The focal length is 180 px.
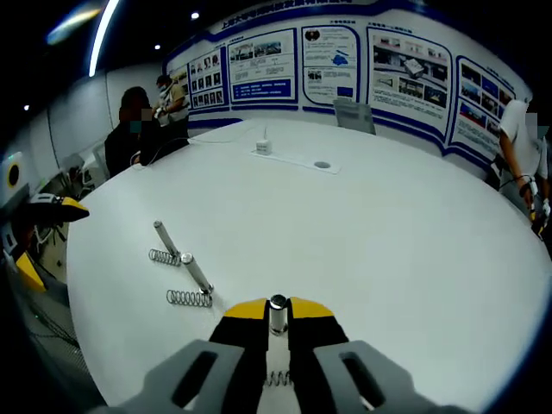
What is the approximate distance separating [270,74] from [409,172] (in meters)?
2.342

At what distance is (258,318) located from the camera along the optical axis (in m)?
0.079

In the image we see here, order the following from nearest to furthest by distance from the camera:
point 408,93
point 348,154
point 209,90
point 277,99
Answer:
point 348,154 → point 408,93 → point 277,99 → point 209,90

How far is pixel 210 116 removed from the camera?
293.9 cm

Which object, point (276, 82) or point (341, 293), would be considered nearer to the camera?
point (341, 293)

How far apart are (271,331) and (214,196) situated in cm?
26.0

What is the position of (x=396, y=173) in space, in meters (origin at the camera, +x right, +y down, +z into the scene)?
(0.321, -0.108, 0.414)

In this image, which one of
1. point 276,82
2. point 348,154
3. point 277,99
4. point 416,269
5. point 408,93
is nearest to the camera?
point 416,269

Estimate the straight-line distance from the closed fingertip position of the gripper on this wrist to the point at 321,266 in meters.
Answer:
0.088

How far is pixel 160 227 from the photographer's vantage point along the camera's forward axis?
0.182m

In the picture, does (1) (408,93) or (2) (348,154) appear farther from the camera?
(1) (408,93)

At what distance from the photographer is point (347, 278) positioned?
0.614 ft

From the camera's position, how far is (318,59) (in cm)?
149.1

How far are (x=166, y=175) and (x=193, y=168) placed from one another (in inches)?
3.26

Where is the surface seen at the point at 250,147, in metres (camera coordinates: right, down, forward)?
(-0.093, -0.213, 0.561)

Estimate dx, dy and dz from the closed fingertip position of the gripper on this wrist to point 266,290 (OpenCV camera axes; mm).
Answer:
(-17, 20, 54)

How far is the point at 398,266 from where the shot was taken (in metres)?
0.191

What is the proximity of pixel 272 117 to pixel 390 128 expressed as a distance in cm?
159.7

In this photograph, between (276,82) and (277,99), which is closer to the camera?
(276,82)

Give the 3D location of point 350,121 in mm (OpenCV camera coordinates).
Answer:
(538, -693, 1166)

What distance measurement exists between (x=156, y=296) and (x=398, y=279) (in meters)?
0.291

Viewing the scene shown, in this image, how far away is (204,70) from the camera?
2306mm

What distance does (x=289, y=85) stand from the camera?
190.3 centimetres

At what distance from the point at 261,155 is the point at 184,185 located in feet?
0.751

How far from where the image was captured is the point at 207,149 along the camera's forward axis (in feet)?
1.915

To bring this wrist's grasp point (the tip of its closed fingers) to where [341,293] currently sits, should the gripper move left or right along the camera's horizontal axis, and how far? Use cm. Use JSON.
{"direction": "right", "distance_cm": 6.2}

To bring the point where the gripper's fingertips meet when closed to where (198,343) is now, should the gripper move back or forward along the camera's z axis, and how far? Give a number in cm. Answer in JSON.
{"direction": "back", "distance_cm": 7.2}
